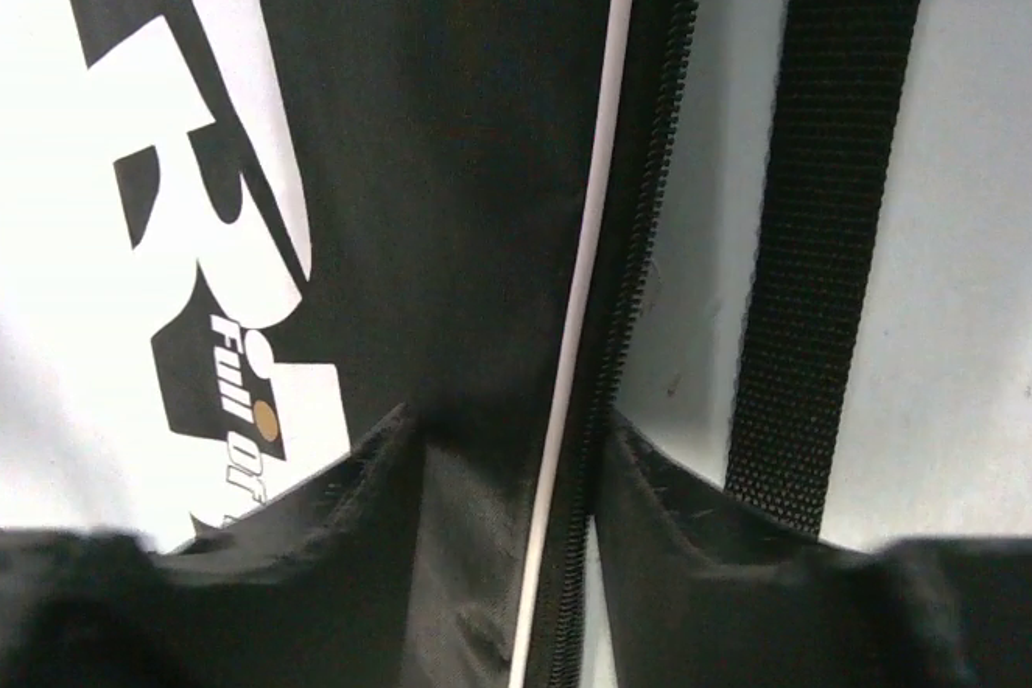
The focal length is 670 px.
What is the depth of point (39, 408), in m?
0.37
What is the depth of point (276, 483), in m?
0.22
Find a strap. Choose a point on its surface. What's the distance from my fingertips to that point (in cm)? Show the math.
Where the fingertips would meet: at (505, 421), depth ≈ 14.9 cm
Strap: at (853, 3), depth ≈ 10.3 cm
Ahead = object depth - fingertip depth = 10.3 - 14.9 = -4.6 cm
Right of the fingertips ≈ 5.4 cm
Down from the fingertips ≈ -7.0 cm
Straight-line distance = √(ahead² + right² + down²) = √((-4.6)² + 5.4² + (-7.0)²) = 10.0 cm
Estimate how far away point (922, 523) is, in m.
0.12
